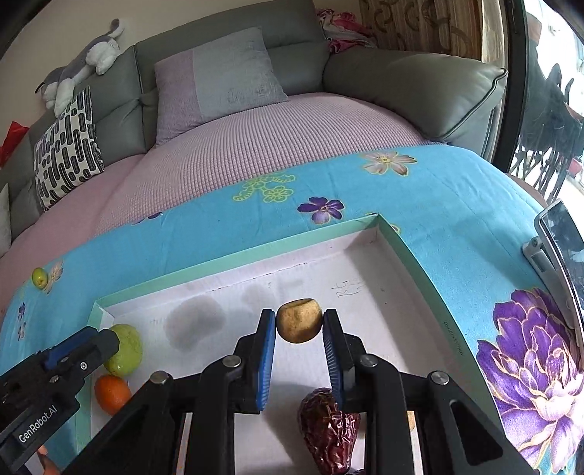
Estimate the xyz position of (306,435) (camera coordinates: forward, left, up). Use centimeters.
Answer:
(9.2, -0.7, -10.2)

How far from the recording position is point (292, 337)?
0.11 m

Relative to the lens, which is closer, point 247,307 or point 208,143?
point 247,307

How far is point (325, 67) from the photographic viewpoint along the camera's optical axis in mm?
719

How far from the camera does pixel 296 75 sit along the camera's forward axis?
0.71 metres

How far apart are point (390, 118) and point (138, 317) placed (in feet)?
1.76

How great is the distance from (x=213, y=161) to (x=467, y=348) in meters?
0.43

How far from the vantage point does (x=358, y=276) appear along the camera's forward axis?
183 mm

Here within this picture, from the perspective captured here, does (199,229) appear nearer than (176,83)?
Yes

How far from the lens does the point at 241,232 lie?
24.5cm

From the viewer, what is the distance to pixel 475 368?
91 millimetres

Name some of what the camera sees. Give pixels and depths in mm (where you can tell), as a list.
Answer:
- orange [111, 394]
- small brown round fruit [299, 320]: 111 mm
- stand [552, 277]
- mint-edged white tray [414, 256]
- small green fruit [40, 278]

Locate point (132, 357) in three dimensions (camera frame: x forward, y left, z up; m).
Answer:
(0.128, 0.118, -0.084)

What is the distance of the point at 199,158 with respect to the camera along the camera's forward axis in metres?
0.41

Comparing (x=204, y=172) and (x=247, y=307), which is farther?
(x=204, y=172)

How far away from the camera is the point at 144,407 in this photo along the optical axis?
0.05 meters

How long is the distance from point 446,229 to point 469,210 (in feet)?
0.17

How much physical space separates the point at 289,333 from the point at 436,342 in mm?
104
